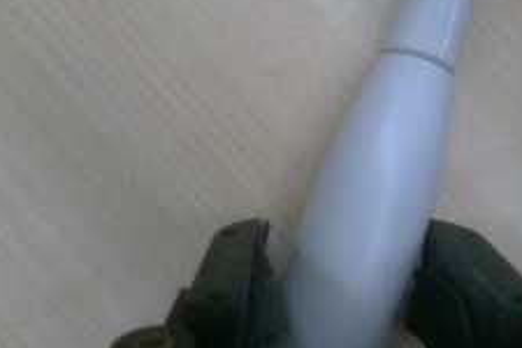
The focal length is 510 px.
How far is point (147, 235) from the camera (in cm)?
11.7
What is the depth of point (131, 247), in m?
0.117
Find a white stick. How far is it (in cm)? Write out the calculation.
Location: (367, 214)
Opposite edges: (307, 211), (418, 245)
Size in the image = √((418 - 307)² + (245 - 211)²) = 116 px
Physical size ≈ 2.0 cm
Distance = focal length · physical size / size in the image = 510 · 2.0 / 116 = 8.8 cm
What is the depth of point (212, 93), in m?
0.116
